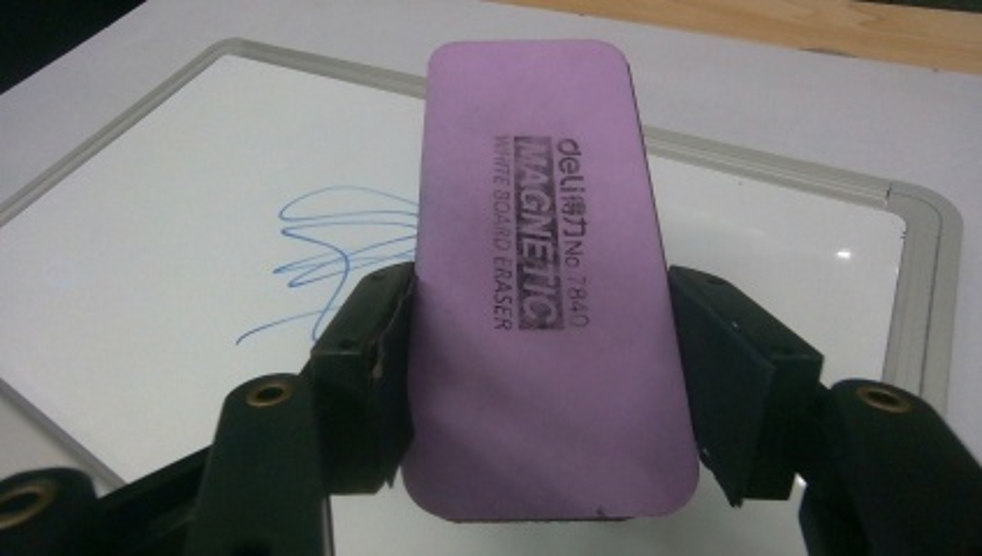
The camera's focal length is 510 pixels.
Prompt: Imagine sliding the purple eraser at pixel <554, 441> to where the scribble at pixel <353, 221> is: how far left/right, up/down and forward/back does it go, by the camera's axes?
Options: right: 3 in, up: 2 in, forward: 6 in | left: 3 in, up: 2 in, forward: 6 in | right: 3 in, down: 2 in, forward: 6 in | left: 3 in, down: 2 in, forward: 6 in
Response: left: 3 in, up: 2 in, forward: 6 in

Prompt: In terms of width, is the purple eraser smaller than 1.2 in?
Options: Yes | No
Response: No

